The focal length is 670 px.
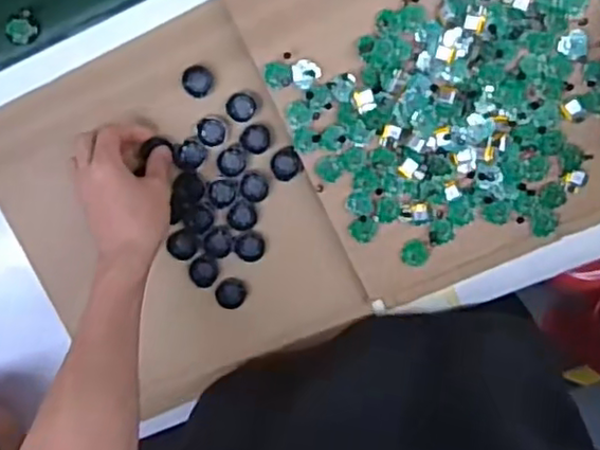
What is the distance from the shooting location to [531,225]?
61.3 centimetres

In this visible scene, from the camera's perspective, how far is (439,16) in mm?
572

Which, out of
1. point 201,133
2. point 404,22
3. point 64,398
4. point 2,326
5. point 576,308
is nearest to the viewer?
point 64,398

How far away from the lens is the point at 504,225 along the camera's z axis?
61.6cm

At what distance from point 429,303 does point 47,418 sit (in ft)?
1.181

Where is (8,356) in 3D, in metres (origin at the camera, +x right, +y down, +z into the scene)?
(-0.314, 0.140, 0.734)

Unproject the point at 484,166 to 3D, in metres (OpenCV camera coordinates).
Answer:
(0.163, -0.053, 0.598)

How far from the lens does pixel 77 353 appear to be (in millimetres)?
498

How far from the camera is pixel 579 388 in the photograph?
4.629ft

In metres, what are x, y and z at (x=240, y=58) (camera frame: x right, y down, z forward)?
(-0.055, -0.156, 0.618)

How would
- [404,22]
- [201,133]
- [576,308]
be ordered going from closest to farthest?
[404,22], [201,133], [576,308]

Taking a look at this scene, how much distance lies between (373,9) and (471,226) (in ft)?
0.704

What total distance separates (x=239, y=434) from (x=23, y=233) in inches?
12.77

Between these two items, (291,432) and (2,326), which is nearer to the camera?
(291,432)

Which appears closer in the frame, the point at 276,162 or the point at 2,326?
the point at 276,162

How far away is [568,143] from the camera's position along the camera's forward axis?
594 millimetres

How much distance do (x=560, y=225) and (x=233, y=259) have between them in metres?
0.309

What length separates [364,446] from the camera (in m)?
0.438

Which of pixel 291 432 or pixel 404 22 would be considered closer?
pixel 291 432

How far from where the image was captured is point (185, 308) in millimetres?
754

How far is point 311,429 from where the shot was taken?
485mm

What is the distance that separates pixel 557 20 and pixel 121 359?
0.454 metres

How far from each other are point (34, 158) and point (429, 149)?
385 mm
